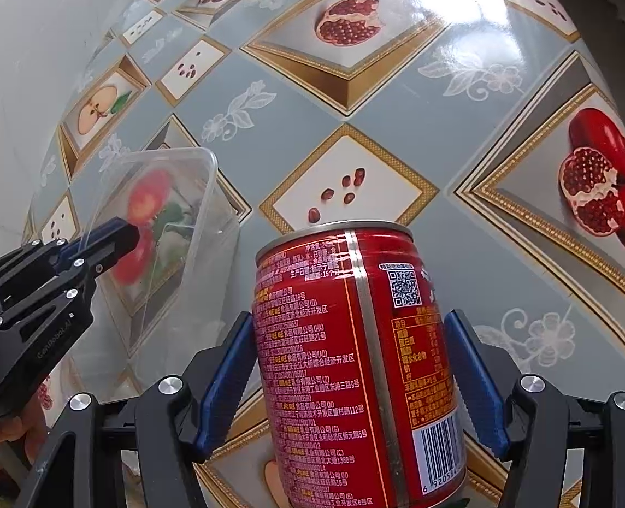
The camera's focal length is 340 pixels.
> Which is at less depth: the point at column 578, row 22 or the red milk-drink can at column 357, row 368?
the red milk-drink can at column 357, row 368
> The point at column 92, row 269 or the point at column 479, row 343, farther from camera?
the point at column 92, row 269
> What is the true 3D distance from the point at column 423, row 331 to the point at column 479, row 343?
1.7 cm
> How far is the red milk-drink can at column 357, row 368 from the point at column 92, row 269?
16.2 cm
> is the point at column 198, row 157 closer than 16 cm to the camera
(Y/N)
N
